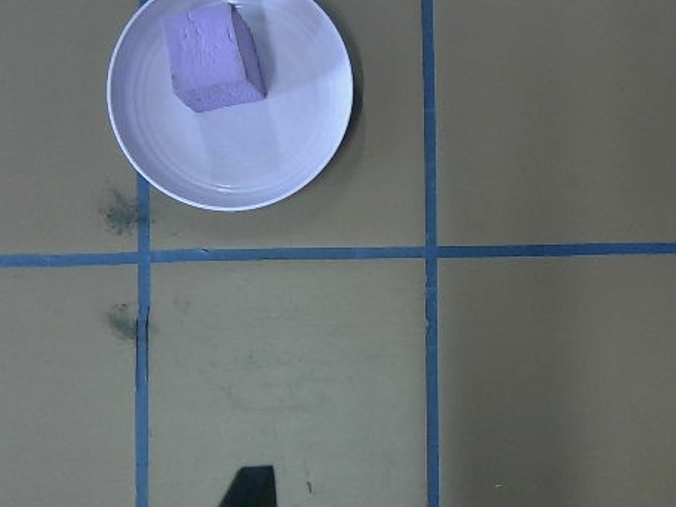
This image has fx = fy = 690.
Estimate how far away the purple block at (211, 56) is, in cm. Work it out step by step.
Real span ≈ 7.6 cm
Edges: (202, 8), (222, 105)
Span in the image = √((222 − 202)² + (105 − 8)²) = 99 px
Depth = focal length × real span / span in the image = 690 × 7.6 / 99 = 53.0 cm
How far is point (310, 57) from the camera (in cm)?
58.1
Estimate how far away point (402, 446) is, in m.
0.576
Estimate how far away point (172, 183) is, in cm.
56.1
